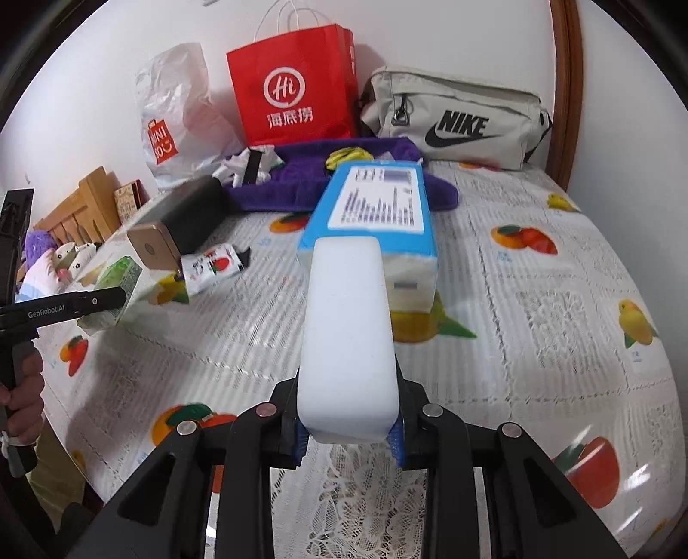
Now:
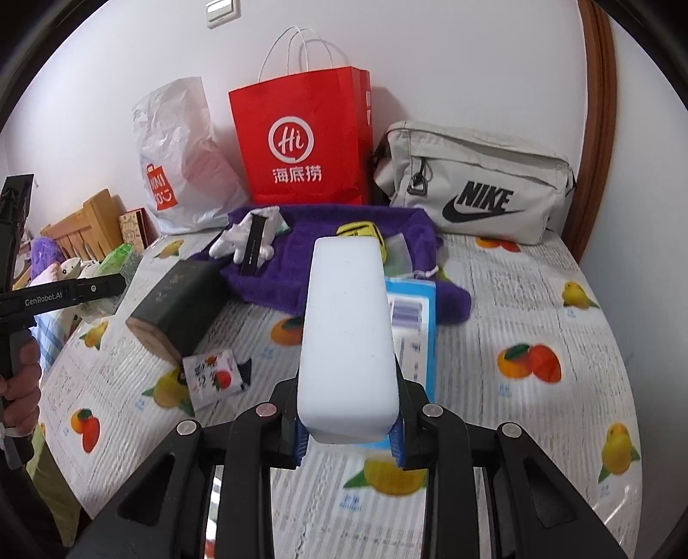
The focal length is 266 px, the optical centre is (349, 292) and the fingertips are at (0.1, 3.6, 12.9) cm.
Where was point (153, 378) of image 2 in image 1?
[150, 285]
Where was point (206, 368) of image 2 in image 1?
[204, 260]
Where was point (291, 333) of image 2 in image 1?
[289, 224]
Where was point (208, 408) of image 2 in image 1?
[204, 292]
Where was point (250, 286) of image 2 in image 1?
[249, 193]
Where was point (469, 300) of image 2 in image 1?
[456, 192]
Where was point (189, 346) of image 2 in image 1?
[189, 248]
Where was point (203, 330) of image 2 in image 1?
[203, 238]
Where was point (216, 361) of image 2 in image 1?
[215, 252]
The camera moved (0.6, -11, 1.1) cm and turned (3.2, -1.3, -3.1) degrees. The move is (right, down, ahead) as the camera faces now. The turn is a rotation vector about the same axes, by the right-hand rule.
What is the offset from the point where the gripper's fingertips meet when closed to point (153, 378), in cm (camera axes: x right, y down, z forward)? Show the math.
In image 1: (150, 285)
Lens distortion: too large to triangulate
Estimated depth ≈ 24.1 cm
Right of the camera ≈ -23.5 cm
Down from the camera ≈ 10.3 cm
Offset = (right, down, depth) - fingertips = (-23.5, 10.3, 24.1) - (0.1, 3.6, 12.9) = (-23.6, 6.7, 11.2) cm
Between the fingers? no
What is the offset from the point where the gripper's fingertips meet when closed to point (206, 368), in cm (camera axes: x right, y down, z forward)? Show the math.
In image 1: (204, 260)
Lens distortion: too large to triangulate
Estimated depth ≈ 24.6 cm
Right of the camera ≈ -15.4 cm
Down from the camera ≈ 8.2 cm
Offset = (right, down, depth) - fingertips = (-15.4, 8.2, 24.6) - (0.1, 3.6, 12.9) = (-15.5, 4.6, 11.7) cm
Between the fingers? no
